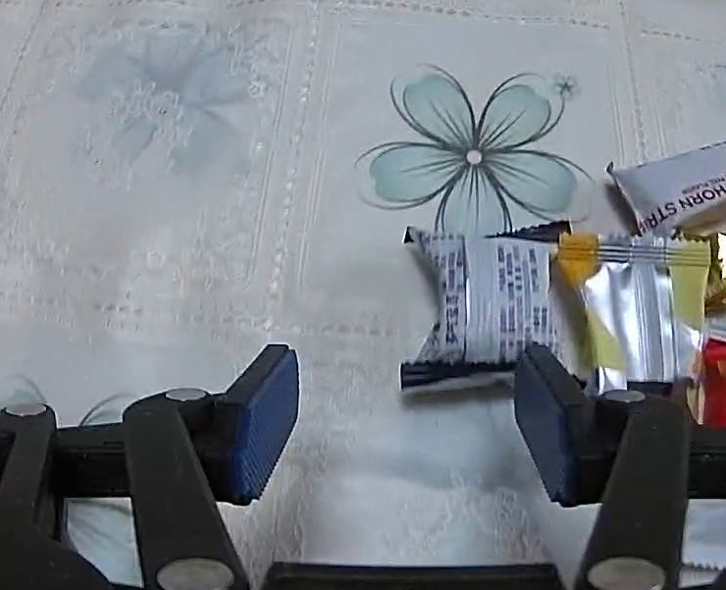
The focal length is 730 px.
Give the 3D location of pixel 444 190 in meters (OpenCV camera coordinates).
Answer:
(0.028, -0.035, 0.248)

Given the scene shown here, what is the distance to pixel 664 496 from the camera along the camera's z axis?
7.6 centimetres

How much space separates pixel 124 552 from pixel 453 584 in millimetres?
169

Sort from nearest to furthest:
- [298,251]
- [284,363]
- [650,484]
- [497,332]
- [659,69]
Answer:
[650,484] < [284,363] < [497,332] < [298,251] < [659,69]

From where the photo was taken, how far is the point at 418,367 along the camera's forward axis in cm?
20.6

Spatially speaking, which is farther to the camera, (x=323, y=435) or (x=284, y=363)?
(x=323, y=435)

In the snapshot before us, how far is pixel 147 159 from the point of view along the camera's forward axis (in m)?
0.254

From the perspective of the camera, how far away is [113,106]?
263 mm

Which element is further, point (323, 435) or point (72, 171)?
point (72, 171)

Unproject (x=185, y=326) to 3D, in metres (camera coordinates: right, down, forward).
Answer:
(-0.057, 0.011, 0.231)

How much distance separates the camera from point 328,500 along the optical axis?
211mm

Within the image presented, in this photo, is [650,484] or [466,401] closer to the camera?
[650,484]

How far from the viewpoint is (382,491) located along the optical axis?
21.2cm

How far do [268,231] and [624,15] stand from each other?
0.566 feet

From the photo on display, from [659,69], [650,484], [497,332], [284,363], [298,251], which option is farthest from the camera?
[659,69]

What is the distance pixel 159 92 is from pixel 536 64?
5.74 inches

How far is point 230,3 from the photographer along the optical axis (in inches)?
11.04

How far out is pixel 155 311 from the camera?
0.764 feet

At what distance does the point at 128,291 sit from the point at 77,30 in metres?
0.123

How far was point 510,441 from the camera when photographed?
21.6 cm

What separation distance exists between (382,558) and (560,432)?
11.1 cm

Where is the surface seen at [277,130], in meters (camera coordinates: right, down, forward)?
(-0.031, -0.059, 0.258)

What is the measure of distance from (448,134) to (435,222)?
0.117ft
